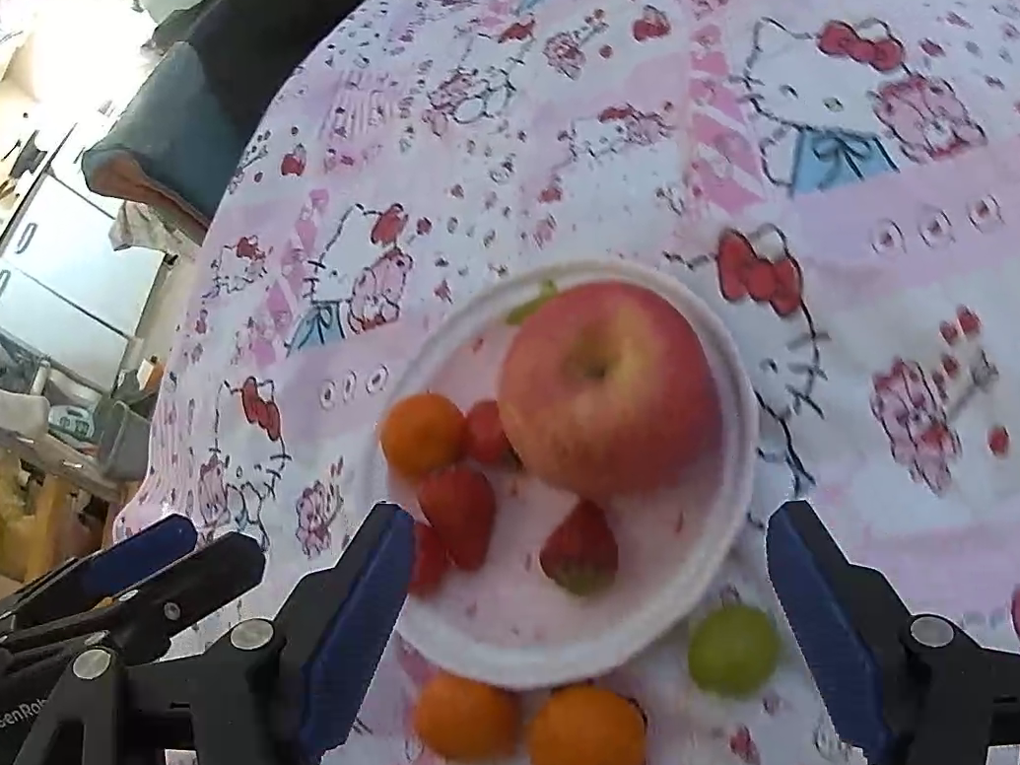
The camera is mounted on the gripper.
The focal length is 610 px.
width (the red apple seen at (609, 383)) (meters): 0.078
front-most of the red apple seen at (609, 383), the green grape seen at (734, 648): green grape
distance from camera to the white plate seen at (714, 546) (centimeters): 20.7
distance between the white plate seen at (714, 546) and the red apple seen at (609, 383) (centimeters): 6.9
